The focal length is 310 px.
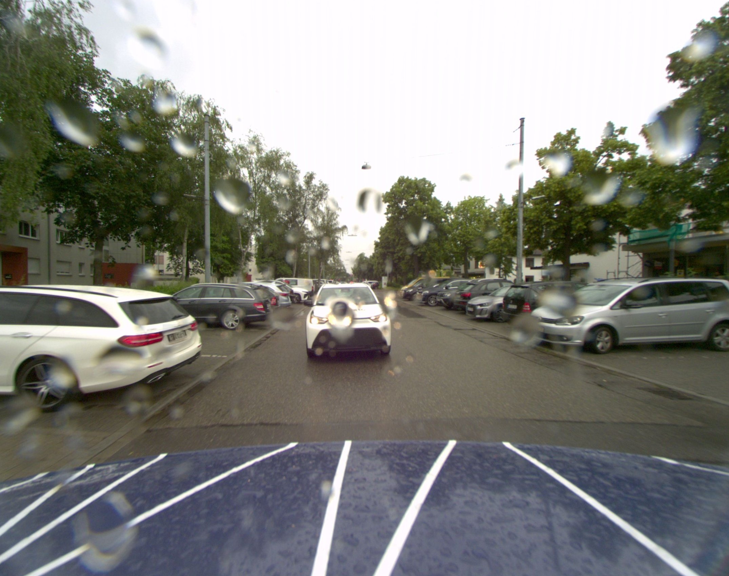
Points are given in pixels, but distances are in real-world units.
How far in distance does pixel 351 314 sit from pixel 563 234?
843 inches

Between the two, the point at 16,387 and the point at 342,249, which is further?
the point at 342,249

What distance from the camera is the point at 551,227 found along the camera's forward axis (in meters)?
19.1

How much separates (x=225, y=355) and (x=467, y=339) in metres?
6.74

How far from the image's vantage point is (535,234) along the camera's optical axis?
19549 millimetres

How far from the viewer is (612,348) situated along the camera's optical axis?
6.96m

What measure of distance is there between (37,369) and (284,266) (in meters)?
69.4

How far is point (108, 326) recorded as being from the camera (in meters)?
3.67

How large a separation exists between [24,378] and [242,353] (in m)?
4.05

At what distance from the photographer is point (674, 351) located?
25.4ft

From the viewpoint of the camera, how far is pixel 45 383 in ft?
11.0

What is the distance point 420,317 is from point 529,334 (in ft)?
20.7

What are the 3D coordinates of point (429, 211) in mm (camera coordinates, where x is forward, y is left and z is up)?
(31018, -6320, 7576)

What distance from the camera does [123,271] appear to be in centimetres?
3170

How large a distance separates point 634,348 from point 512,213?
1792cm

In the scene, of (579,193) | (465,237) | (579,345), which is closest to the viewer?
(579,345)

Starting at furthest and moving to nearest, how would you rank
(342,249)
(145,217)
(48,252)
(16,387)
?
(342,249)
(48,252)
(145,217)
(16,387)

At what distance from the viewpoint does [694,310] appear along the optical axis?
711 centimetres

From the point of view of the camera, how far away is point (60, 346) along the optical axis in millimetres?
3462

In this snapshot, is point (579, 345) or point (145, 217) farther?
point (145, 217)

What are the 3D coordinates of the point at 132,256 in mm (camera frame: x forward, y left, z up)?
(34005, 26707, 3612)

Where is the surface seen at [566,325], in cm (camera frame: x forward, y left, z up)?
(703, -442, -82)

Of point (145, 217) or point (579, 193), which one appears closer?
point (579, 193)
